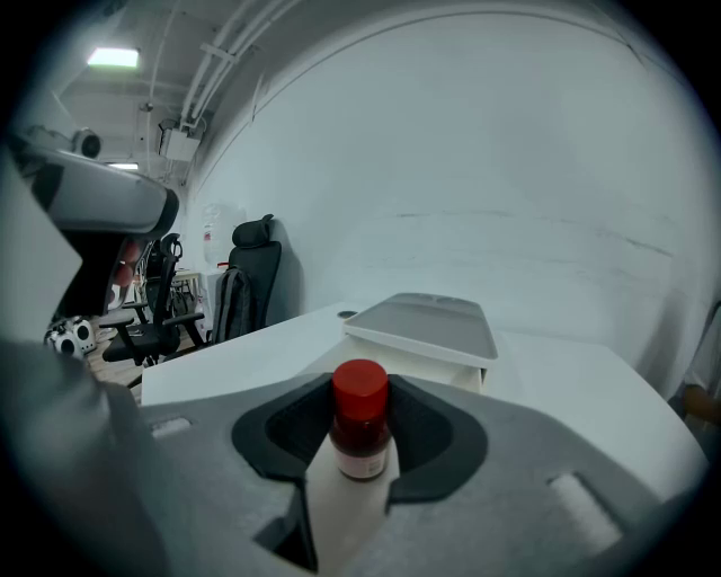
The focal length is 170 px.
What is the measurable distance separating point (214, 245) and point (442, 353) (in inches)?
52.23

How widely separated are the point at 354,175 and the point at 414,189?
23.3 cm

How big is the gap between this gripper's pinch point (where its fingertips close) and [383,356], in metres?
0.14

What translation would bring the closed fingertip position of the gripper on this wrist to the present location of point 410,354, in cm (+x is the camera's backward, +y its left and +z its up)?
(-10.6, -7.0, -3.6)

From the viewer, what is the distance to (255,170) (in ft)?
2.91

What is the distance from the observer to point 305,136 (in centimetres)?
63.4

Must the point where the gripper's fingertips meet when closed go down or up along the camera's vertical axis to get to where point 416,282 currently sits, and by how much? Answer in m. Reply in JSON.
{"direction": "up", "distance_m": 0.067}

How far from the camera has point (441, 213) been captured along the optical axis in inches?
17.11

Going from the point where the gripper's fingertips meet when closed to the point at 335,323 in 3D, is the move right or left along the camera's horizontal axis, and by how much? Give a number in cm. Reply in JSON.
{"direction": "left", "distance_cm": 6.7}

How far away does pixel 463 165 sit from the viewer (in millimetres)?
374

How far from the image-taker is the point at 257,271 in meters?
0.75

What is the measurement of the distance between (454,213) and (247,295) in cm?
87.1

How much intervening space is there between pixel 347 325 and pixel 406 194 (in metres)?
0.44

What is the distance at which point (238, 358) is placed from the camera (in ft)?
0.84

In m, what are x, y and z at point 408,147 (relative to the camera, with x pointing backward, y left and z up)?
(-0.439, -0.143, 0.442)

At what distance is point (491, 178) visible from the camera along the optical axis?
345 millimetres

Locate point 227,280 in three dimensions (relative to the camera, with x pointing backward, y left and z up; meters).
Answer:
(-0.724, 0.683, 0.035)

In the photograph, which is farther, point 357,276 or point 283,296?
point 283,296

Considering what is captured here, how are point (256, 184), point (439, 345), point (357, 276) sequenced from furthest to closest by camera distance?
1. point (256, 184)
2. point (357, 276)
3. point (439, 345)

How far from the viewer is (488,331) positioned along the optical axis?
21.3 cm

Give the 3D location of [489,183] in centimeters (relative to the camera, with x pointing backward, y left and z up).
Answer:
(-35.1, -33.8, 27.8)

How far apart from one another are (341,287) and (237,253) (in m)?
0.73

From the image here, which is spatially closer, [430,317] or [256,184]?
[430,317]

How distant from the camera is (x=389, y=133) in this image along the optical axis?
457 mm

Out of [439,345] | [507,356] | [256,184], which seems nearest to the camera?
[439,345]

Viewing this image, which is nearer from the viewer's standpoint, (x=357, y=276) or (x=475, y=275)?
(x=475, y=275)

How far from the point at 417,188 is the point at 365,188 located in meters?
0.18
